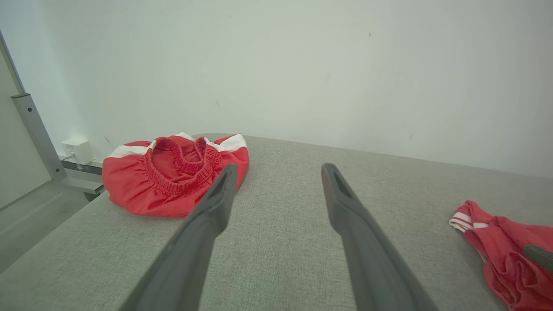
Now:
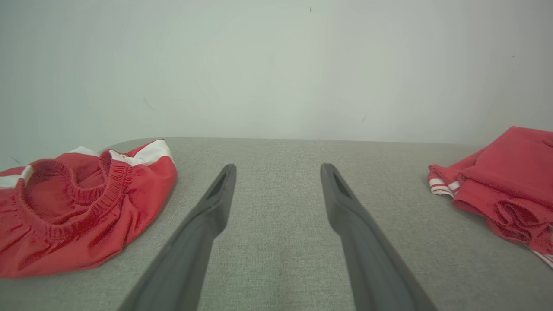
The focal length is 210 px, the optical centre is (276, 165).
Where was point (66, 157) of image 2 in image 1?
[174, 138]
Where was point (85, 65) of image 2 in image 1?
[175, 69]
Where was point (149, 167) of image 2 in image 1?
[232, 154]
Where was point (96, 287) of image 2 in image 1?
hidden
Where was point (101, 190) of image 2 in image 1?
[200, 165]
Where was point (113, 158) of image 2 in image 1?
[207, 143]
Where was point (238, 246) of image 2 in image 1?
[298, 221]
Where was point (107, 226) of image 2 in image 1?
[205, 190]
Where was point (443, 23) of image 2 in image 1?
[502, 52]
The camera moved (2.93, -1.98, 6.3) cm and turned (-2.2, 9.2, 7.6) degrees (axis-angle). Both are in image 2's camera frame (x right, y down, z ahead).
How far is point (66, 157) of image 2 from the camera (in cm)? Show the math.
Same point in image 1: (174, 138)
Lens distortion: too large to triangulate
Depth by eye ≈ 23.3 cm
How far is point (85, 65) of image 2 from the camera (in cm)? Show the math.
Same point in image 1: (175, 69)
Lens distortion: too large to triangulate
Depth by eye ≈ 47.8 cm
